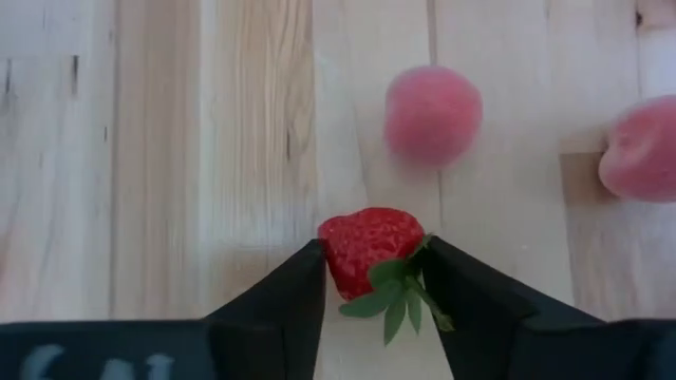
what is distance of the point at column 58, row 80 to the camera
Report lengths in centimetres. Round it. about 13 centimetres
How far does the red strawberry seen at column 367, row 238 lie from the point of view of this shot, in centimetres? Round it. about 10 centimetres
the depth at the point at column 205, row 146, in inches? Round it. about 5 inches
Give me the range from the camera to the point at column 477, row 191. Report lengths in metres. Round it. about 0.12 metres
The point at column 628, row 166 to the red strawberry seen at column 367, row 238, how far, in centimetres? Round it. about 8 centimetres
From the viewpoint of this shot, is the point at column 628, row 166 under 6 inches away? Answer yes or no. yes
